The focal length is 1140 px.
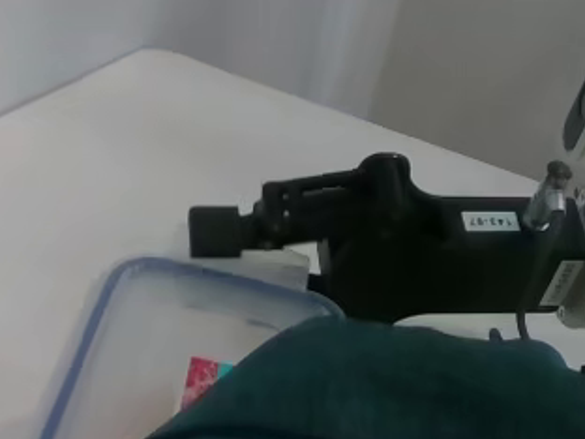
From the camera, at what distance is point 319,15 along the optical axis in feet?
3.91

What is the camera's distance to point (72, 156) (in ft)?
2.07

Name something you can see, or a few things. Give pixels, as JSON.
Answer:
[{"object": "lunch box", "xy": [145, 372]}]

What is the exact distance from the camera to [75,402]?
43.3 cm

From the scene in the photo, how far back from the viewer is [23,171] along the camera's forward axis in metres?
0.60

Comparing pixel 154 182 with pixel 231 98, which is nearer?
pixel 154 182

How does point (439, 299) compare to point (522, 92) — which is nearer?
point (439, 299)

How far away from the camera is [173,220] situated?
0.59 m

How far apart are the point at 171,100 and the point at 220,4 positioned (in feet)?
0.59

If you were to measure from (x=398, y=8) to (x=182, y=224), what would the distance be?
3.376ft

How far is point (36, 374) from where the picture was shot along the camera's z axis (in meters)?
0.45

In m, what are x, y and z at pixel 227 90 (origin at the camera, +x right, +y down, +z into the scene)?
(-0.044, -0.088, 0.787)

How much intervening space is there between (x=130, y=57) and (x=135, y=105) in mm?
80

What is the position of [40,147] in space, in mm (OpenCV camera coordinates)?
(-137, -39, 629)

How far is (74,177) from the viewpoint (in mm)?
607

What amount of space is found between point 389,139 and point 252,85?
0.346 ft

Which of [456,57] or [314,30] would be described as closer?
[314,30]

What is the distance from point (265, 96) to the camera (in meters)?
0.80
